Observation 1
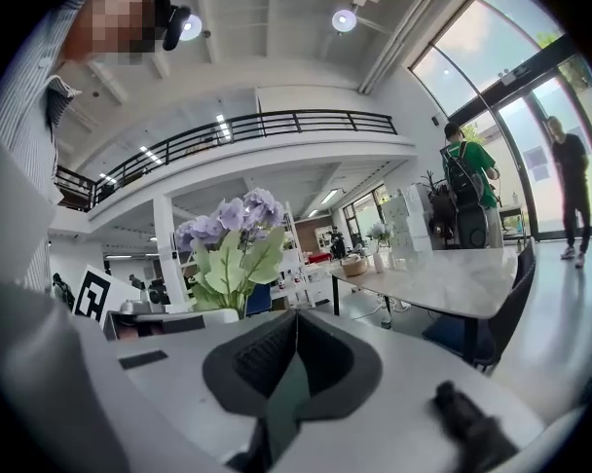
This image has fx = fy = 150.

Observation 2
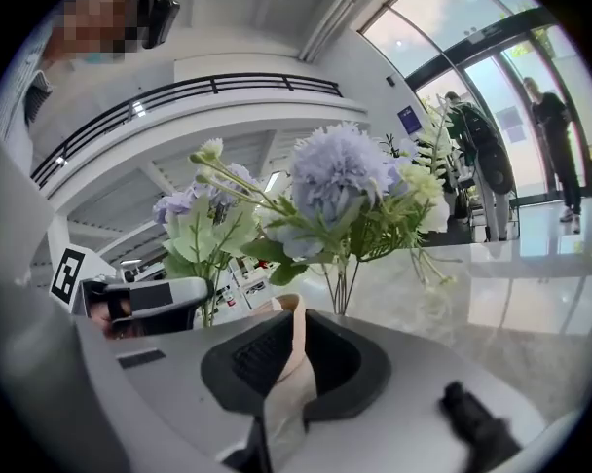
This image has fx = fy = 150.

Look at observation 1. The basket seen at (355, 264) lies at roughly 0.92m from the camera.
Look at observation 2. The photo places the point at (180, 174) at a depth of 2.13m.
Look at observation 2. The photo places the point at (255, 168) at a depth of 3.35m.
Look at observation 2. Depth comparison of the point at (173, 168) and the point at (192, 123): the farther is the point at (173, 168).
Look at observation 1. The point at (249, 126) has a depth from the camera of 2.49m.
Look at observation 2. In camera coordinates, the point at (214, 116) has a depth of 1.34m.
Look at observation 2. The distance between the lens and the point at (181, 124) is 1.19m.
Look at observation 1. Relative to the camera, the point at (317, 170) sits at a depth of 3.42m.
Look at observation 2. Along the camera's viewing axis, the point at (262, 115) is 1.57m out.
